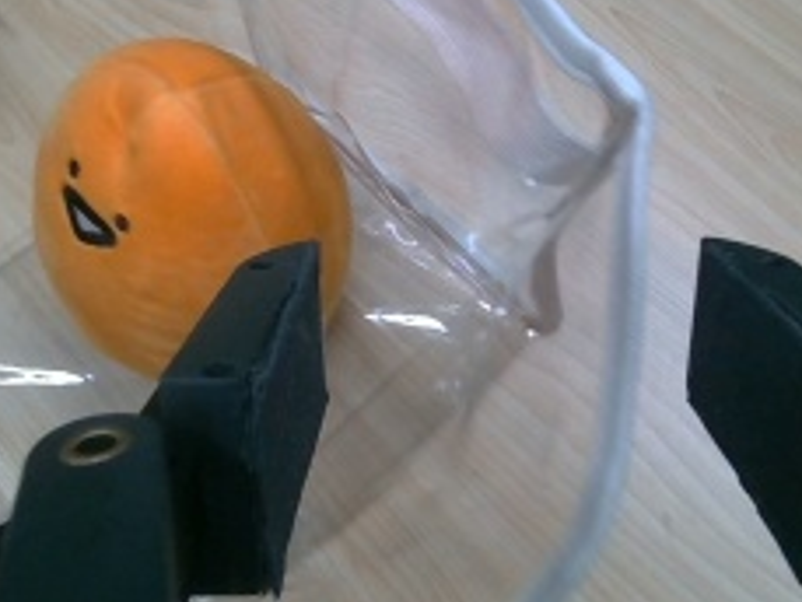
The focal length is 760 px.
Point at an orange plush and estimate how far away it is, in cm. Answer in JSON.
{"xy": [190, 169], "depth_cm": 24.1}
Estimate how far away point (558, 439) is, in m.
0.333
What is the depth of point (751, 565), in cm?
31.5
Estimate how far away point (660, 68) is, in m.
0.417
